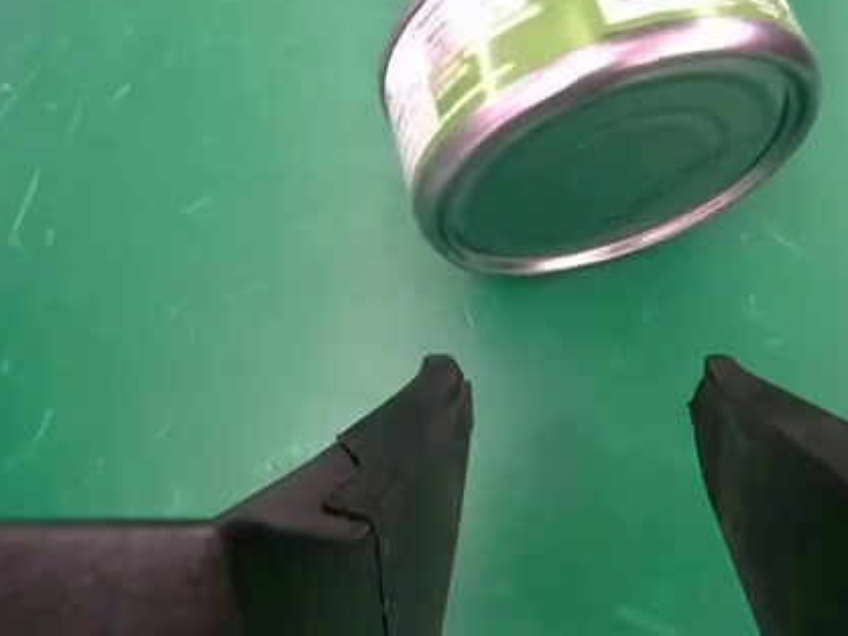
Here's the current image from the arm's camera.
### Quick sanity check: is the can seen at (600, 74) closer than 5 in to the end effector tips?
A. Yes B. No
A.

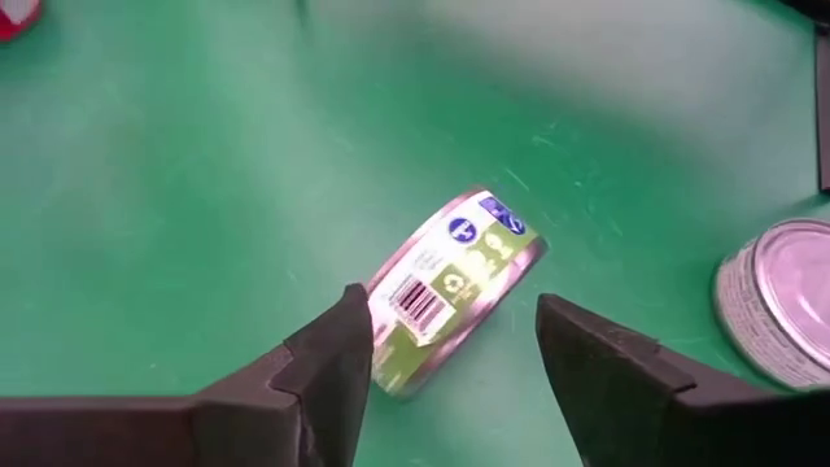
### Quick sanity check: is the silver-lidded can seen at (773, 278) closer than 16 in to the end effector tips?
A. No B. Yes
B.

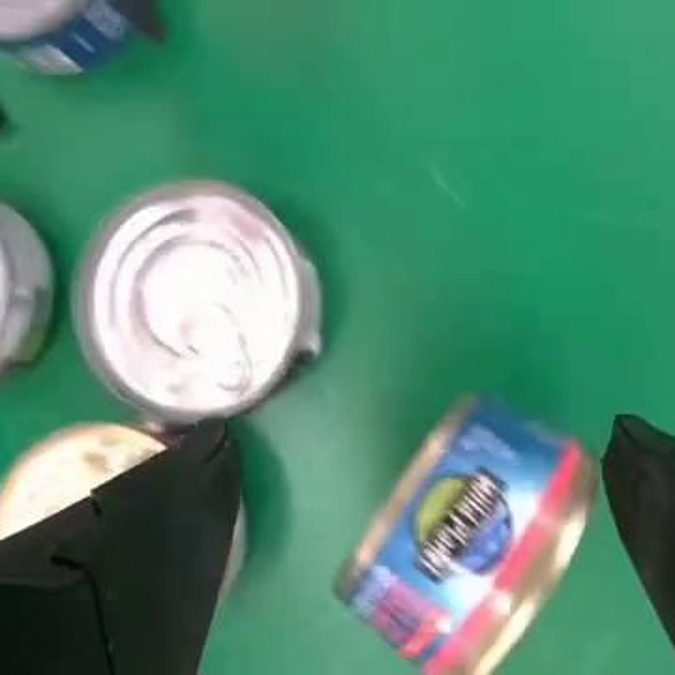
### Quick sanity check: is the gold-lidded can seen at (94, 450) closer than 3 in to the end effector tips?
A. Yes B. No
B.

